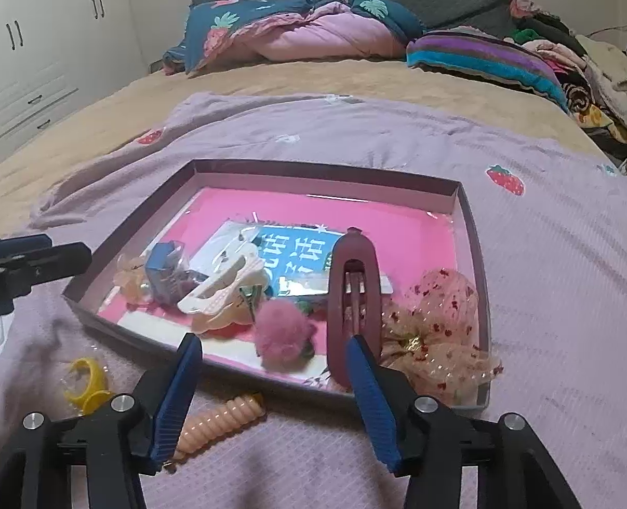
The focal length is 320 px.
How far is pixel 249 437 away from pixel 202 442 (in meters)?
0.027

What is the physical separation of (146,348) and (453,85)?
0.981 meters

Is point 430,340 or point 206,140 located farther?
point 206,140

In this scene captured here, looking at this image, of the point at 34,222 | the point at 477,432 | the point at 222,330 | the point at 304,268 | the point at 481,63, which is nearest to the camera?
the point at 477,432

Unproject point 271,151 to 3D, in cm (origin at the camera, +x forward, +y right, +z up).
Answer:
(41.7, -5.4, 14.1)

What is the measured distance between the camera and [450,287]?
0.183 meters

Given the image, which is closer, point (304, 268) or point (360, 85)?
point (304, 268)

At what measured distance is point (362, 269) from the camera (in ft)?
0.707

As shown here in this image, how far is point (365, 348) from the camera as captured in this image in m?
0.110

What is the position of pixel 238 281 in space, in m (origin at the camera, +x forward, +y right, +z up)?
(0.210, -0.051, -0.019)

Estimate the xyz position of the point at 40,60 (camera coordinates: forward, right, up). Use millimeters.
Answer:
(1254, -1803, 1379)

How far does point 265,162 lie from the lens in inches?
13.17

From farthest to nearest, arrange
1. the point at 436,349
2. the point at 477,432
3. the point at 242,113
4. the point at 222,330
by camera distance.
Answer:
the point at 242,113
the point at 222,330
the point at 436,349
the point at 477,432

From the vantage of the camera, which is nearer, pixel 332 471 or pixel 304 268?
pixel 332 471

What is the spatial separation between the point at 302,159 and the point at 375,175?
122mm

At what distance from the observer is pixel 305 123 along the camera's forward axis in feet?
1.609

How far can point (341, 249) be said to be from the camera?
225 millimetres

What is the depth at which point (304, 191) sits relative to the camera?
13.32 inches

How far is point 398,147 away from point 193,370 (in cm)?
40.4

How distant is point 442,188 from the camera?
297 millimetres

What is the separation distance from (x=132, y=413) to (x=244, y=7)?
1433 millimetres

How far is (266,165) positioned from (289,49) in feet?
3.249

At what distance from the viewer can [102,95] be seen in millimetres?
1884
